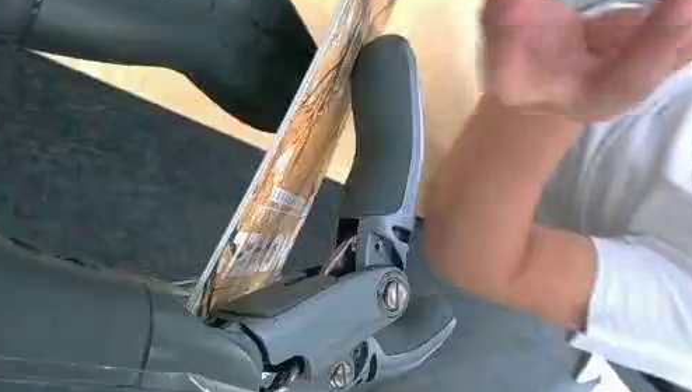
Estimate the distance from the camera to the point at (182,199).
132 cm

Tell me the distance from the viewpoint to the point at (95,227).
121 cm

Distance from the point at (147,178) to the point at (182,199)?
10 cm

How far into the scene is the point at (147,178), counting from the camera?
124 cm

